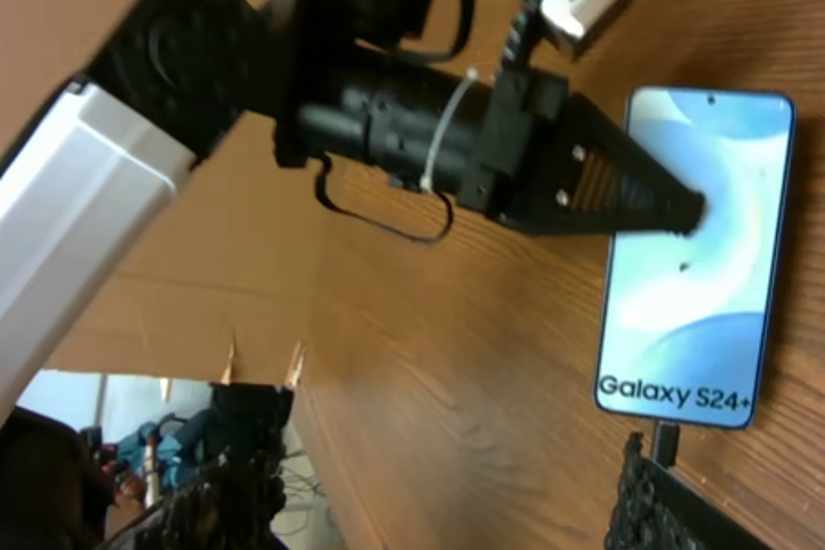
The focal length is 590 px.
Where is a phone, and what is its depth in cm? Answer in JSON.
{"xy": [689, 283], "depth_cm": 27.7}
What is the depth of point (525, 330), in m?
0.461
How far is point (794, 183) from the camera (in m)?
0.295
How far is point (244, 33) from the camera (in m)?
0.240
